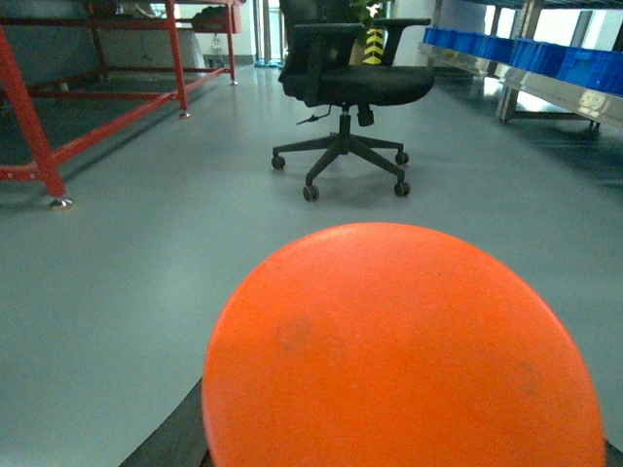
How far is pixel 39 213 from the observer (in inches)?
55.63

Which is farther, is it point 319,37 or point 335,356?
point 319,37

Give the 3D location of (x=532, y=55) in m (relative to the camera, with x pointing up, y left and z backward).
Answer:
(0.982, -1.138, -2.051)

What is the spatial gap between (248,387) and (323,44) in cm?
142.3

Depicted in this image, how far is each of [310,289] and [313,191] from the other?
147.1 centimetres

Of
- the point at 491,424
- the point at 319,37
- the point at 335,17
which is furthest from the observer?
the point at 335,17

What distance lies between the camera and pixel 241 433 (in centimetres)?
6.4

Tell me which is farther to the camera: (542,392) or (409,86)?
(409,86)

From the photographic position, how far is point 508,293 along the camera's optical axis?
7.8 cm

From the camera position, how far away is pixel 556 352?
0.232 feet

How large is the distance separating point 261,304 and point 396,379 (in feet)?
0.099

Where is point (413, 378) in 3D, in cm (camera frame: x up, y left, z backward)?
(-2.4, -1.6, -6.7)

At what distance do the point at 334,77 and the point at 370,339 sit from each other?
4.822 ft

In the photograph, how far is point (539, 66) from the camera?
2007 millimetres

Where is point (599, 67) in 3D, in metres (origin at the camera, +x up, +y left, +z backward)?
(0.721, -1.168, -1.607)

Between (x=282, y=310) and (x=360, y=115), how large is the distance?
5.410ft

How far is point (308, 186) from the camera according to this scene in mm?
1534

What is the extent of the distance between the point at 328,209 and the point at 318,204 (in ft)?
0.176

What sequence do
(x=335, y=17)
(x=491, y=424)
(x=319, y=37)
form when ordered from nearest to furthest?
(x=491, y=424)
(x=319, y=37)
(x=335, y=17)

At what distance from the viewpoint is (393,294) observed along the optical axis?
3.06 inches

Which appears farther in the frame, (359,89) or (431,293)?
(359,89)

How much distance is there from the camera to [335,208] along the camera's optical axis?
148.6cm

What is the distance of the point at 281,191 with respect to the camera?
161.5cm
